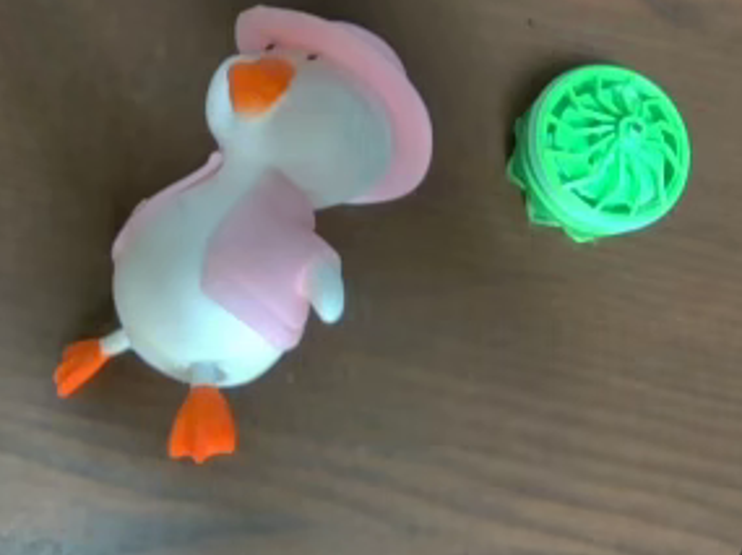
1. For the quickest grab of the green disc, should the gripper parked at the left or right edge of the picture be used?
Right.
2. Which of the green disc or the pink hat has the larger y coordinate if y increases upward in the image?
The pink hat.
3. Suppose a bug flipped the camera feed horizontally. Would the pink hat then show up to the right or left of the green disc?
Right.
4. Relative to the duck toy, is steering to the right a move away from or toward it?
Away from.
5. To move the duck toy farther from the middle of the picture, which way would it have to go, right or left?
Left.
